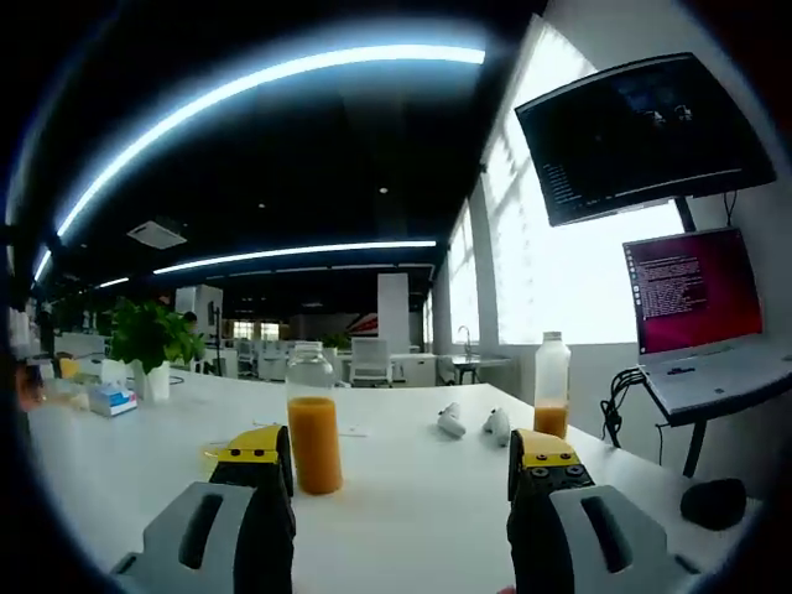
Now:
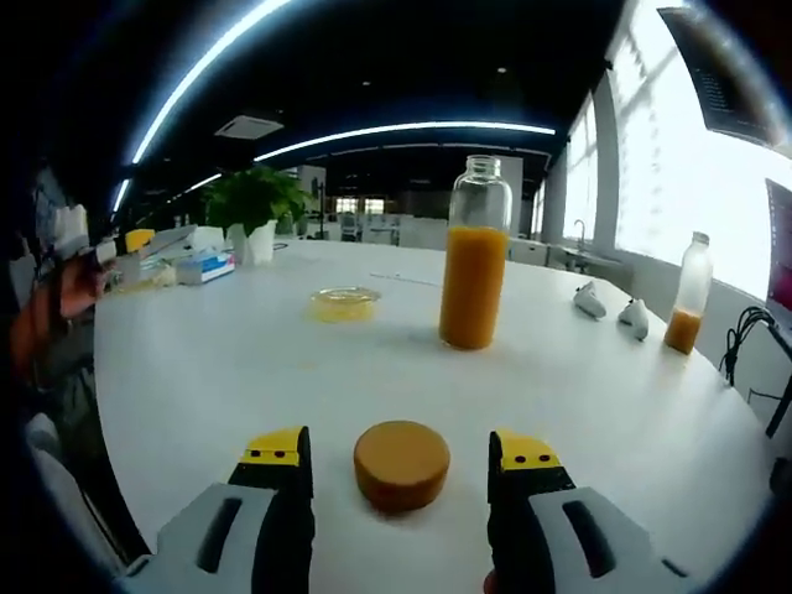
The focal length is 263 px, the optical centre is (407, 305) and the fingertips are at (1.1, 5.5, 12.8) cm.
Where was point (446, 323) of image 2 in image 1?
[300, 474]
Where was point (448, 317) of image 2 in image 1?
[300, 469]
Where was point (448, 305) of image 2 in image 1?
[298, 459]
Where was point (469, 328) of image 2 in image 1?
[318, 478]
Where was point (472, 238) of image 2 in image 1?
[304, 407]
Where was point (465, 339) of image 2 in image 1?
[317, 487]
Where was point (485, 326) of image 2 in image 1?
[331, 474]
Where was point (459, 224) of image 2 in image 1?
[292, 395]
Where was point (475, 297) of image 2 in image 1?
[315, 453]
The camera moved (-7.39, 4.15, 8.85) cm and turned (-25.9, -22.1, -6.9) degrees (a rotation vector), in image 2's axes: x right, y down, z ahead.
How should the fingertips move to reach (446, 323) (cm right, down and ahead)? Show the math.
Match in image 1: (300, 474)
Lens distortion: too large to triangulate
Estimated depth ~ 29.6 cm
Right of the camera = (x - centre x) * depth / focal length = (446 - 407) * 29.6 / 263 = 4.4 cm
Down from the camera = (y - centre y) * depth / focal length = (323 - 305) * 29.6 / 263 = 2.0 cm
Offset = (right, down, depth) - fingertips = (4.4, 2.0, 29.6) - (1.1, 5.5, 12.8) = (3.3, -3.5, 16.8) cm
Between the fingers? no
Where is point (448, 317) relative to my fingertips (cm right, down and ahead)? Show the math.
Match in image 1: (300, 469)
Lens distortion: too large to triangulate
Estimated depth ~ 29.2 cm
Right of the camera = (x - centre x) * depth / focal length = (448 - 407) * 29.2 / 263 = 4.6 cm
Down from the camera = (y - centre y) * depth / focal length = (317 - 305) * 29.2 / 263 = 1.3 cm
Offset = (right, down, depth) - fingertips = (4.6, 1.3, 29.2) - (1.1, 5.5, 12.8) = (3.5, -4.2, 16.4) cm
Between the fingers? no
